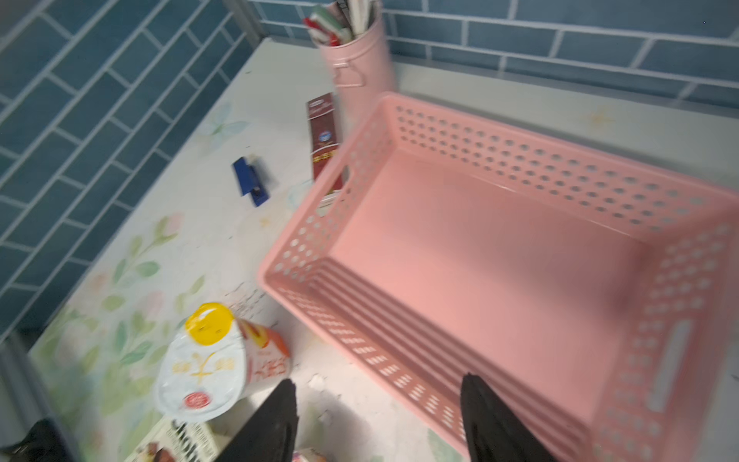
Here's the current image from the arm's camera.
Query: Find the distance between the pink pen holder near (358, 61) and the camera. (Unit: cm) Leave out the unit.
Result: 33.5
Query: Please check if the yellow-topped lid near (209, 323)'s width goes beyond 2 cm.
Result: Yep.
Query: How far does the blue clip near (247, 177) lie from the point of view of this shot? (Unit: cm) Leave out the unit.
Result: 40.9
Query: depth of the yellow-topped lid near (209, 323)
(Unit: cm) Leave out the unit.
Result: 24.7
